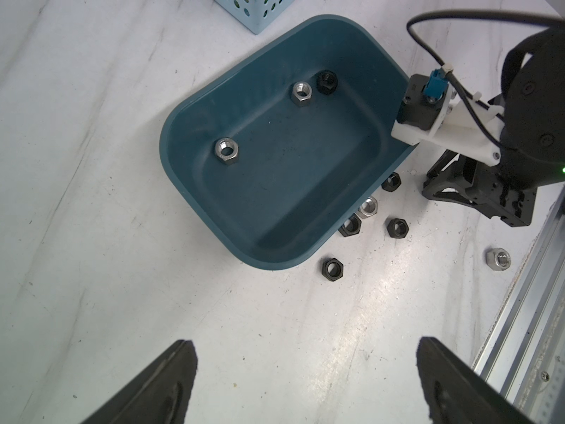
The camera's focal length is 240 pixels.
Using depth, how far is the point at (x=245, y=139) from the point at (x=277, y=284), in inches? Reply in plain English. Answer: The distance separating the point at (x=245, y=139) and the point at (x=277, y=284) is roughly 6.0 in.
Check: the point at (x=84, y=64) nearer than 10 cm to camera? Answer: Nope.
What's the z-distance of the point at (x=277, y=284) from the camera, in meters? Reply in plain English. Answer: From the viewpoint of this photo, the point at (x=277, y=284) is 0.250 m away.
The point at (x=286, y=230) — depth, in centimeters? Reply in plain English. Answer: Along the camera's viewing axis, the point at (x=286, y=230) is 25.8 cm out.
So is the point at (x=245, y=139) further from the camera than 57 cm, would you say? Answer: Nope.
